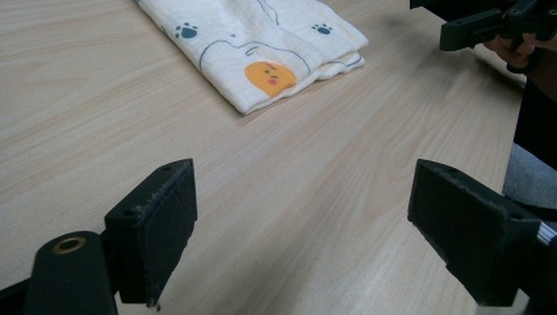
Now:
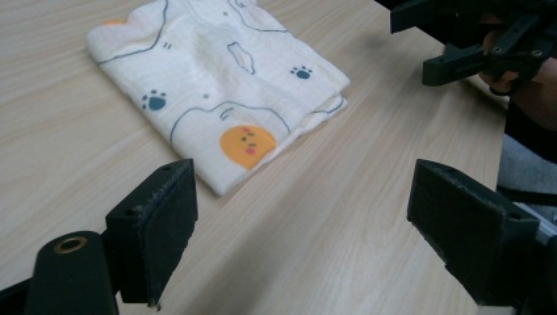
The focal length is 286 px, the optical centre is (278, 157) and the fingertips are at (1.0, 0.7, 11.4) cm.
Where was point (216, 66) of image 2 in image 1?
[244, 12]
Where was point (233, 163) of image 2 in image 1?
[256, 88]
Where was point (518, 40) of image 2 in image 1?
[535, 2]
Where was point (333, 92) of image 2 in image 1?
[351, 47]
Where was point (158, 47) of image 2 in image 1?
out of view
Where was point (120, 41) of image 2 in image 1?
out of view
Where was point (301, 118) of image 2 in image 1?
[321, 62]
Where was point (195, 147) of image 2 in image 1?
[222, 69]
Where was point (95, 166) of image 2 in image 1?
[130, 78]
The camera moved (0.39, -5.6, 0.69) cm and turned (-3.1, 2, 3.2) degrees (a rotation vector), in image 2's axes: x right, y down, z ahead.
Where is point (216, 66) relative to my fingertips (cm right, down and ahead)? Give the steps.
In image 1: (244, 12)
Lens distortion: small
Corrected for the turn = (244, 12) rotated by (3.1, -2, -3.2) degrees = (224, -6)
Disparity in y = -6 - 66 = -72 px
Pixels from centre = -6 - 157 = -163 px
Depth = (focal length * move down - pixels from centre * move ahead) / disparity = (286 * (-5.6) - (-163) * 0.69) / (-72) = (-1601.6 - (-112.47)) / (-72) = -1489.13 / (-72) = 20.7 cm
Right of the camera = (x - centre x) * depth / focal length = (216 - 278) * 20.7 / 286 = -4.5 cm
Down from the camera = (y - centre y) * depth / focal length = (66 - 157) * 20.7 / 286 = -6.6 cm
From the fingertips = (right, down, depth) - fingertips = (-4.5, -6.6, 20.7) - (1.0, 0.7, 11.4) = (-5.5, -7.3, 9.3) cm
Is that point where the fingertips would close? no
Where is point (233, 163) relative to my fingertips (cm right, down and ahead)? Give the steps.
In image 1: (256, 88)
Lens distortion: small
Corrected for the turn = (256, 88) rotated by (3.1, -2, -3.2) degrees = (241, 73)
Disparity in y = 73 - 163 = -90 px
Pixels from centre = 73 - 157 = -84 px
Depth = (focal length * move down - pixels from centre * move ahead) / disparity = (286 * (-5.6) - (-84) * 0.69) / (-90) = (-1601.6 - (-57.96)) / (-90) = -1543.64 / (-90) = 17.2 cm
Right of the camera = (x - centre x) * depth / focal length = (233 - 278) * 17.2 / 286 = -2.7 cm
Down from the camera = (y - centre y) * depth / focal length = (163 - 157) * 17.2 / 286 = 0.4 cm
From the fingertips = (right, down, depth) - fingertips = (-2.7, 0.4, 17.2) - (1.0, 0.7, 11.4) = (-3.7, -0.3, 5.8) cm
Is that point where the fingertips would close? no
